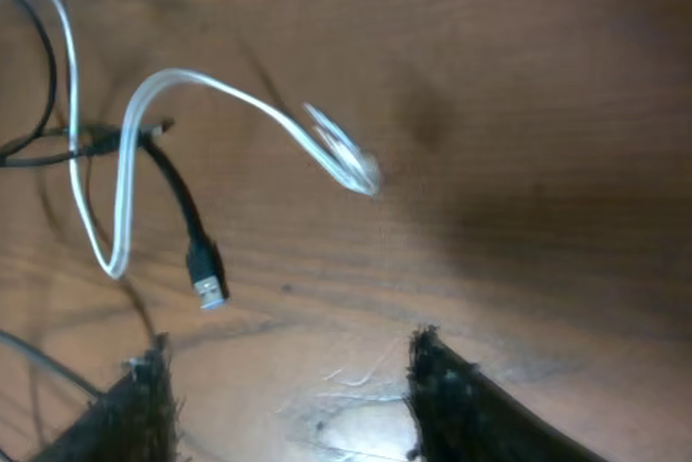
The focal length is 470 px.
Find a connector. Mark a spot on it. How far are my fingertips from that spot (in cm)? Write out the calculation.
Where the fingertips would meet: at (275, 392), depth: about 9.5 cm
Connector: at (205, 264), depth: about 24.0 cm
Ahead = object depth - fingertip depth = 24.0 - 9.5 = 14.5 cm
Right of the fingertips: about -3.6 cm
Down from the fingertips: about -1.2 cm
Total distance = sqrt(ahead^2 + right^2 + down^2) = sqrt(14.5^2 + (-3.6)^2 + (-1.2)^2) = 15.0 cm
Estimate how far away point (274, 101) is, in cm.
24.5
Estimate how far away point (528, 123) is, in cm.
18.8
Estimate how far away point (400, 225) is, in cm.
20.3
